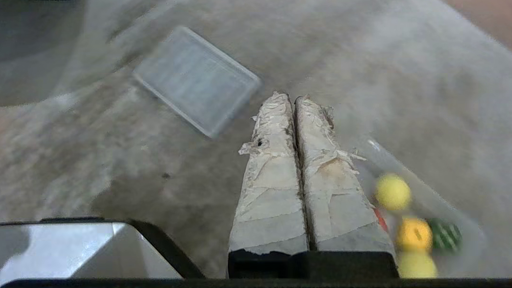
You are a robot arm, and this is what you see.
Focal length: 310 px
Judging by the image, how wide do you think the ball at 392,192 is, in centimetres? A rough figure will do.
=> About 7 cm
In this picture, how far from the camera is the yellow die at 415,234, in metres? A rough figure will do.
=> About 0.55 m
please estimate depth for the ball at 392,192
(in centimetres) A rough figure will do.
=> About 58 cm
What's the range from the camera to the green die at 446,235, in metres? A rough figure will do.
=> About 0.55 m
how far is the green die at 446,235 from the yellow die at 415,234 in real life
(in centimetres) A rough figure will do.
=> About 6 cm
